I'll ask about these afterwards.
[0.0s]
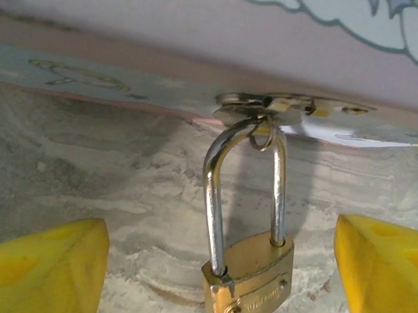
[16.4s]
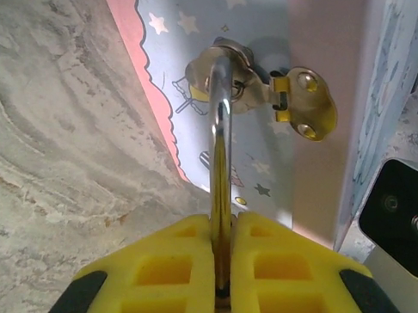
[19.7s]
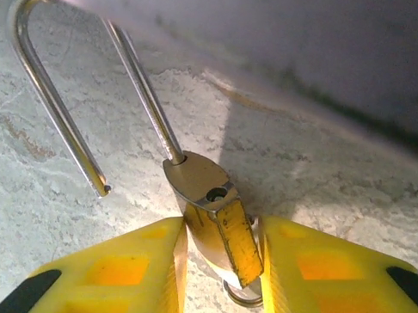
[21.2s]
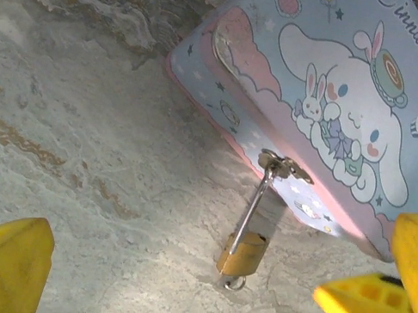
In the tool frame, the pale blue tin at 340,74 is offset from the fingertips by 6.4 cm to the right, 1.1 cm up and 10.1 cm forward.
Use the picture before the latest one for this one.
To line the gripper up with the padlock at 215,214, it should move 0.1 cm to the left and 1.3 cm up.
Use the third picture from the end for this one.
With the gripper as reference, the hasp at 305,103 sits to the right.
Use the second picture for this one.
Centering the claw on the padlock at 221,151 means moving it 0.0 cm to the right and 3.1 cm up.
